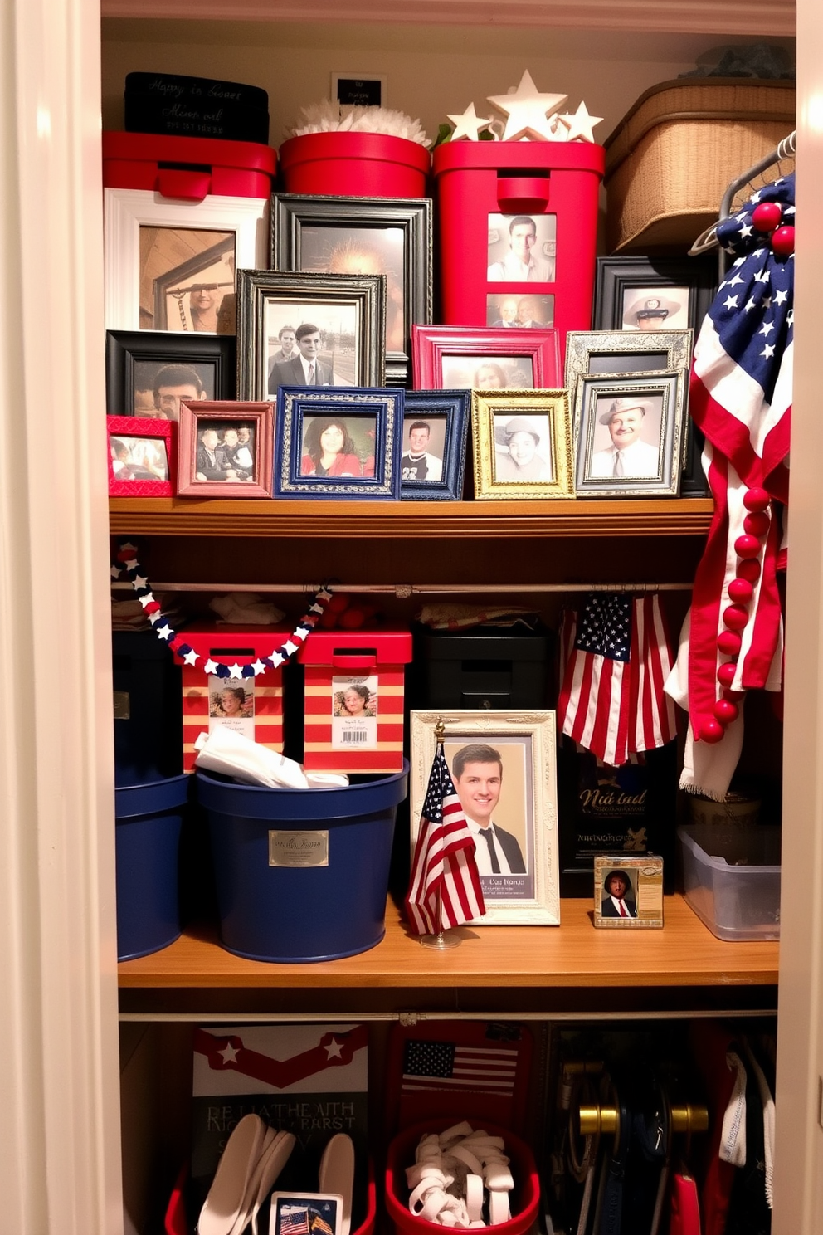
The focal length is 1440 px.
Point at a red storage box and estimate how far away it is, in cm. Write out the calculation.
Position in the image: (496, 231)
Edge pixels: (518, 142), (518, 323)
Size in pixels = 323 − 142 = 181 px
Real size ≈ 25.1 cm
Depth = focal length × real size / size in pixels = 1440 × 25.1 / 181 = 199.7 cm
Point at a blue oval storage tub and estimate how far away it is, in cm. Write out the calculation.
Position in the image: (300, 890)
Edge pixels: (218, 898), (394, 829)
Size in pixels = √((394 − 218)² + (898 − 829)²) = 189 px
Real size ≈ 24.6 cm
Depth = focal length × real size / size in pixels = 1440 × 24.6 / 189 = 187.4 cm
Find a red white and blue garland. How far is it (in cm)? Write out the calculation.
Position in the image: (180, 642)
Edge pixels: (111, 576), (294, 652)
Size in pixels = √((294 − 111)² + (652 − 576)²) = 198 px
Real size ≈ 27.0 cm
Depth = focal length × real size / size in pixels = 1440 × 27.0 / 198 = 196.4 cm
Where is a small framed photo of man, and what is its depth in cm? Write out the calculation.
Position in the image: (500, 804)
Edge pixels: (468, 713), (539, 923)
Size in pixels = √((539 − 468)² + (923 − 713)²) = 222 px
Real size ≈ 31.1 cm
Depth = focal length × real size / size in pixels = 1440 × 31.1 / 222 = 201.7 cm
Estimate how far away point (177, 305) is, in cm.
199.0
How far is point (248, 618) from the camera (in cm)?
204.2
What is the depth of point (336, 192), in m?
1.99
